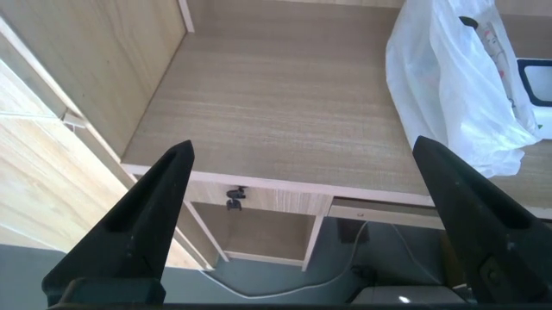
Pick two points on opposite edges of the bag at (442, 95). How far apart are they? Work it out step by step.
Real span ≈ 17.4 cm
Endpoints: (399, 115), (517, 62)
Span in pixels = sqrt((517 - 399)^2 + (115 - 62)^2) = 129 px
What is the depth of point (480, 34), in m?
0.455
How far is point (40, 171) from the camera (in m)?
0.425
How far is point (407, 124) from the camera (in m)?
0.407
